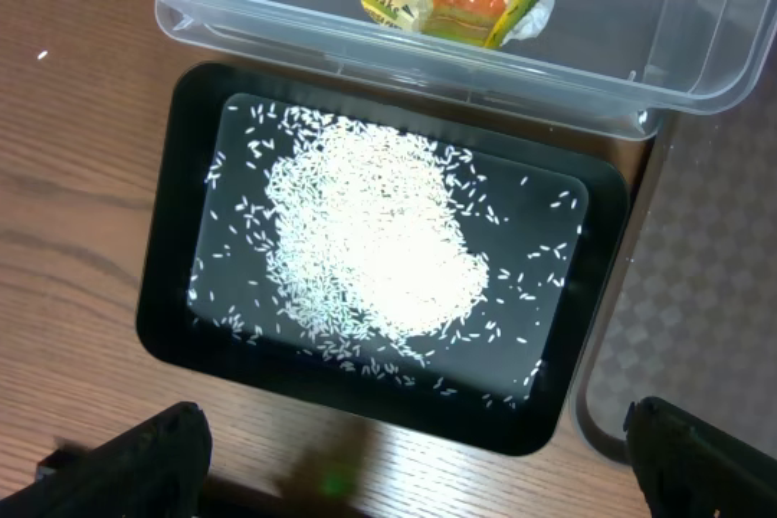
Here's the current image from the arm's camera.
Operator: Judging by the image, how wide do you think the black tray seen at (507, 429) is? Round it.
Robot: Approximately 20 centimetres.
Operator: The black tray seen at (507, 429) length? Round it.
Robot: Approximately 28 centimetres.
